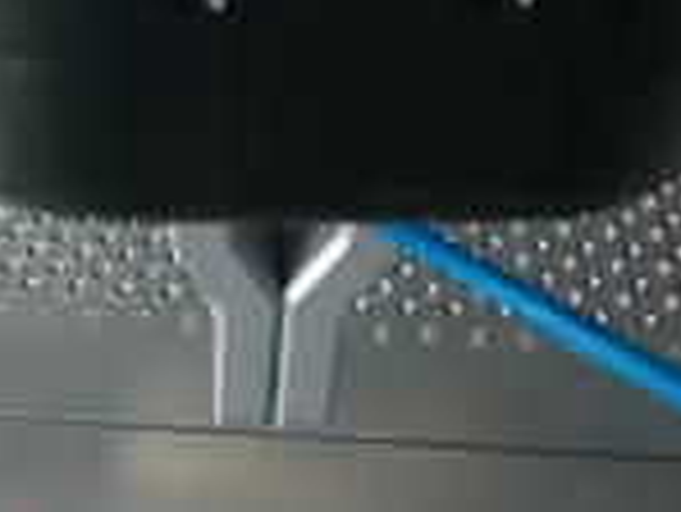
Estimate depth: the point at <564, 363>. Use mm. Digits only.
580
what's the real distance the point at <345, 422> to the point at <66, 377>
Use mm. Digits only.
113
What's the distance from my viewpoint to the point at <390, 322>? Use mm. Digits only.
585
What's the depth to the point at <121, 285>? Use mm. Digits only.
583
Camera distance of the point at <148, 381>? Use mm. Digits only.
549
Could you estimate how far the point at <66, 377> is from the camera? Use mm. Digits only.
546
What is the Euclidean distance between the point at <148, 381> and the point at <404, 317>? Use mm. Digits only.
113
